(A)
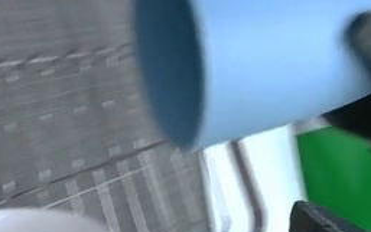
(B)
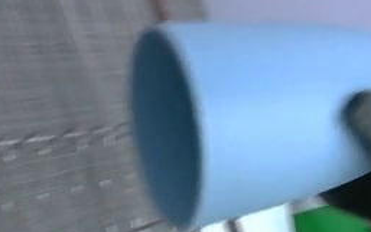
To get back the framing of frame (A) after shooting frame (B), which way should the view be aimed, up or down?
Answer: Down
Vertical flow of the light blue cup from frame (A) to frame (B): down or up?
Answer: Down
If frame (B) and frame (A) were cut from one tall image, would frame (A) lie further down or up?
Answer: Down
